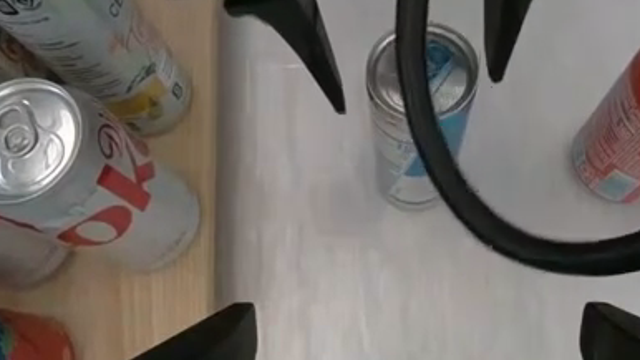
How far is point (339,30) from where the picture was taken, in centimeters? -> 42.3 cm
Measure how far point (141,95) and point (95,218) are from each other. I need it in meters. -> 0.096 m
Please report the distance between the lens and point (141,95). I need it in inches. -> 12.4 in
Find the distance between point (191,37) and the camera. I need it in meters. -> 0.378 m
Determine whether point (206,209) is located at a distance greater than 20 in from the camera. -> No
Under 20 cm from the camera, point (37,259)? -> No
